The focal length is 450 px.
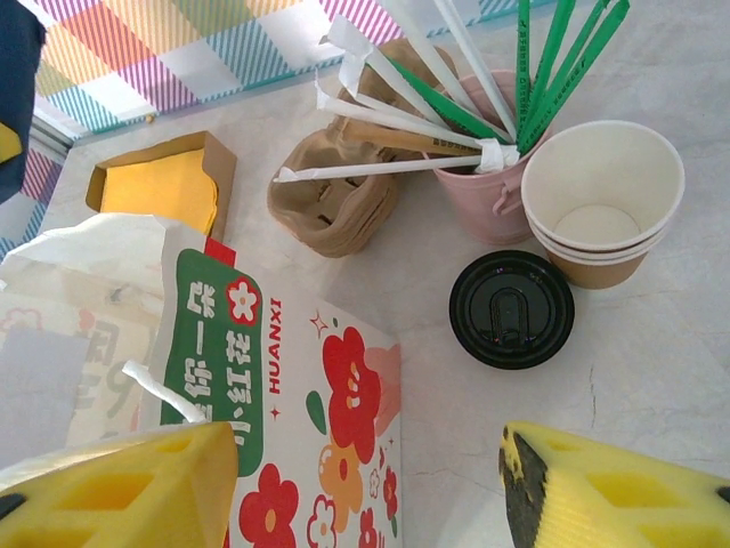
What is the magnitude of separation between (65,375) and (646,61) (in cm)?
52.4

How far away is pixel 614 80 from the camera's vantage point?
1.368ft

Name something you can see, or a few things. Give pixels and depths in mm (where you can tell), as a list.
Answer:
- round black lid [510, 308]: 352 mm
- brown pulp carrier [337, 200]
- flowered paper bag [285, 388]: 235 mm

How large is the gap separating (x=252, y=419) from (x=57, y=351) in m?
0.12

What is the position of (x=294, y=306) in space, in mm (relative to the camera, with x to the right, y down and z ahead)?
(-38, 18, 261)

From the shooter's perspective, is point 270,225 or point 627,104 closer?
point 627,104

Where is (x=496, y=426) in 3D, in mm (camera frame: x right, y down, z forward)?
(108, 119, 352)

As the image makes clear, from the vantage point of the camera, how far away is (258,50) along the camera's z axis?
23.95 inches

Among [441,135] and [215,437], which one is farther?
[441,135]

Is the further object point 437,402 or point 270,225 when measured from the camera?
point 270,225

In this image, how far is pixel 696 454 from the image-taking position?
0.30 meters

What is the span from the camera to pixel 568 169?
12.49 inches

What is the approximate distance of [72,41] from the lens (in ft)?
2.06

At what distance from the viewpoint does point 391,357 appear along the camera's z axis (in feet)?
1.27

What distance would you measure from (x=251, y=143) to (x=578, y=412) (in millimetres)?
496

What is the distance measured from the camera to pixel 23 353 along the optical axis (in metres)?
0.23

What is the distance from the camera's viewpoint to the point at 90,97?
0.73 meters

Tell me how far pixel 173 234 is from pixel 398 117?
0.621 ft
